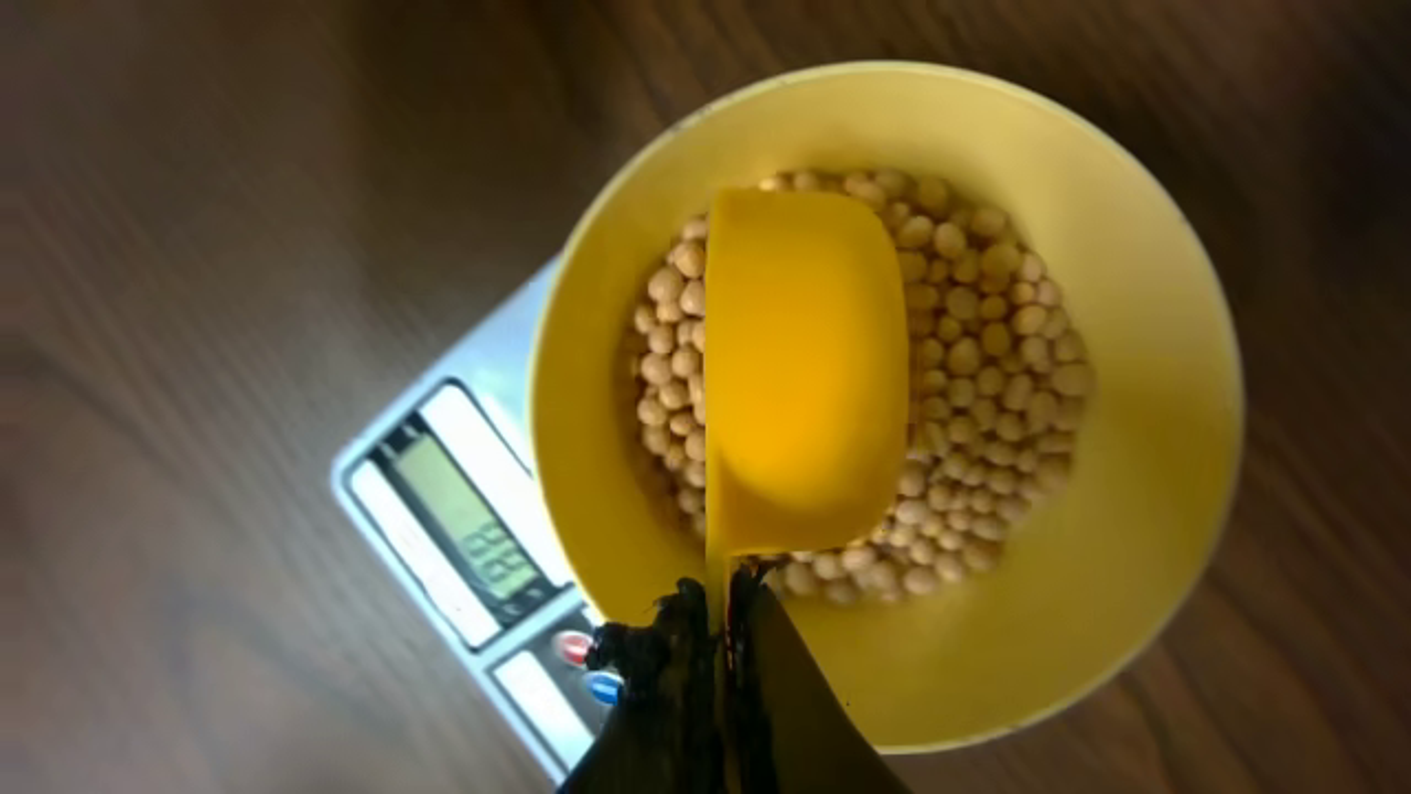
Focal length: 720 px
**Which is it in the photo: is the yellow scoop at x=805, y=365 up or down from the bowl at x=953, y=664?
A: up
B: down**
A

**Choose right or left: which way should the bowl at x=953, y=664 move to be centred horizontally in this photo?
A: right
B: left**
B

